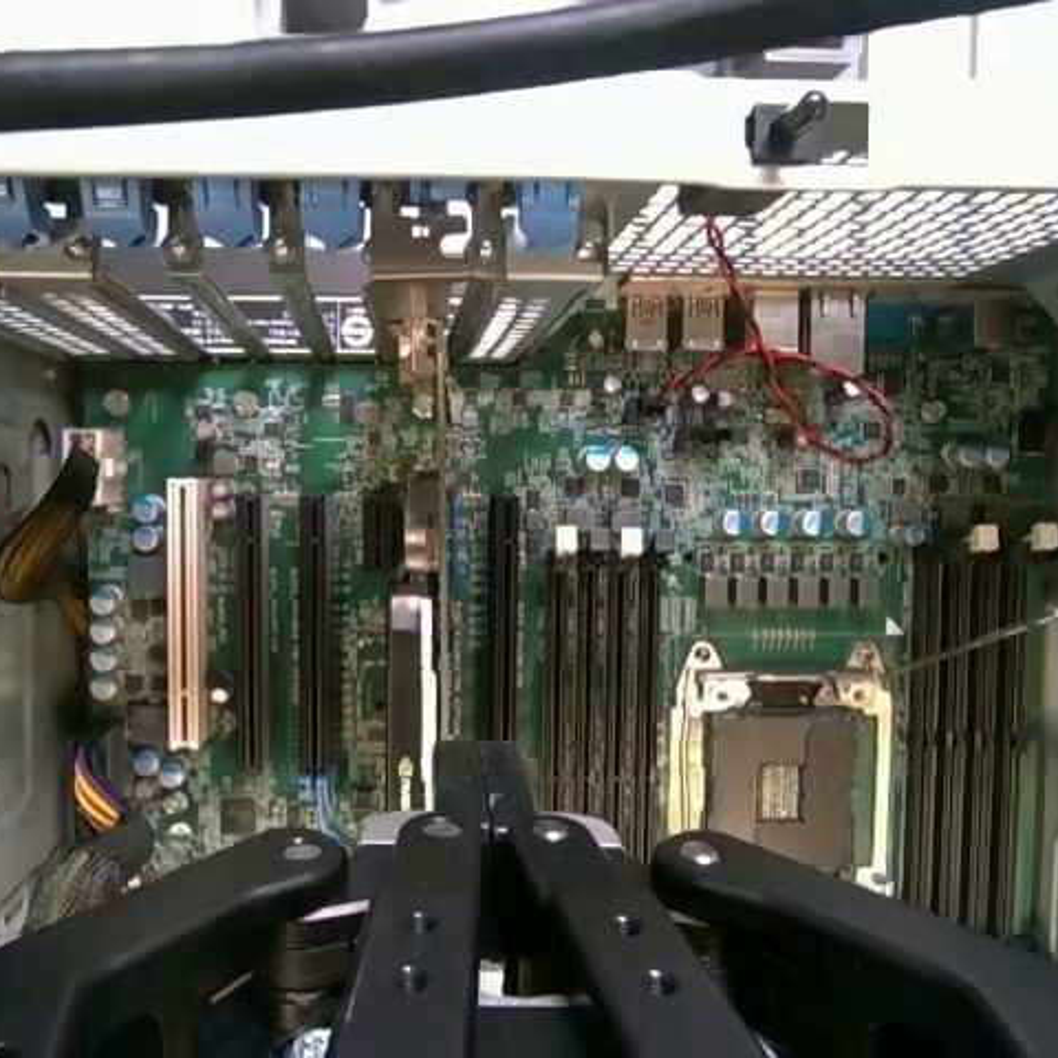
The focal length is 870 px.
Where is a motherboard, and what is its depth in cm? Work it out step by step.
Pixel: (589, 560)
Endpoints: (88, 572), (1028, 618)
Apparent size = √((1028 - 88)² + (618 - 572)²) = 941 px
Real size ≈ 31.5 cm
Distance = focal length · real size / apparent size = 870 · 31.5 / 941 = 29.1 cm
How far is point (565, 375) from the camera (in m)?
0.29
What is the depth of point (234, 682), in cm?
28.5
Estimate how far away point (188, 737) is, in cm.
27.4
